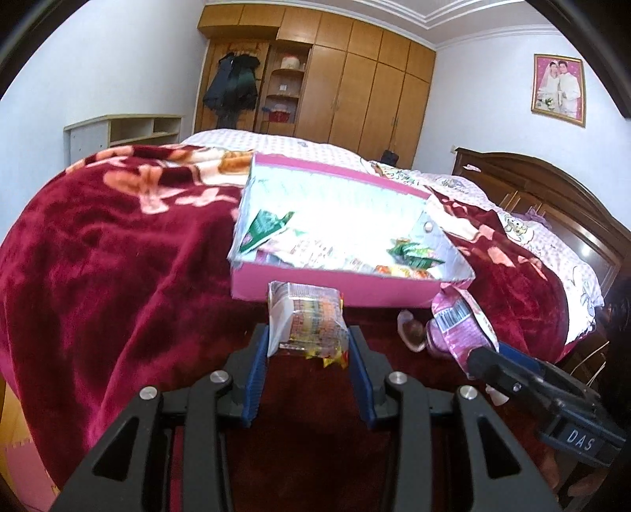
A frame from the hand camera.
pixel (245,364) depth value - 8.8 centimetres
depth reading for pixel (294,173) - 30.2 centimetres
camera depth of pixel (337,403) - 16.5 centimetres
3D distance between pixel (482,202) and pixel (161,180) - 143.1 centimetres
